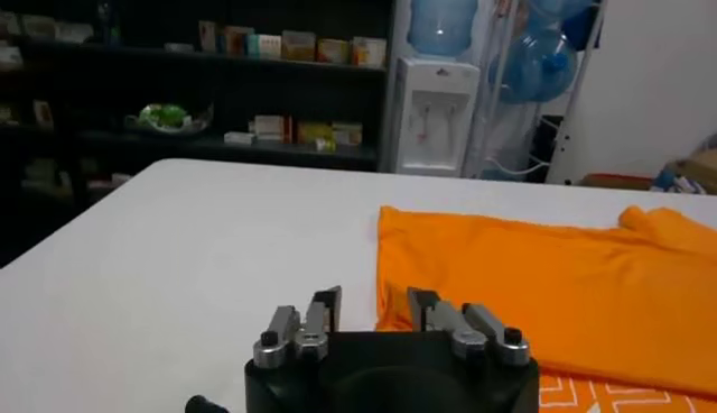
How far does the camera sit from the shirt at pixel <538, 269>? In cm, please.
That's 38.5 centimetres.
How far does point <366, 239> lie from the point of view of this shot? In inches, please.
16.5 inches from the camera.
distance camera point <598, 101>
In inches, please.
Close to 73.5 inches.
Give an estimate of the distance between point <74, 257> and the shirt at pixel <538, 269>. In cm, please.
It's about 46.3 centimetres.
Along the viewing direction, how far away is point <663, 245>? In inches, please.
The depth is 17.6 inches.
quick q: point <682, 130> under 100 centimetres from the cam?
no
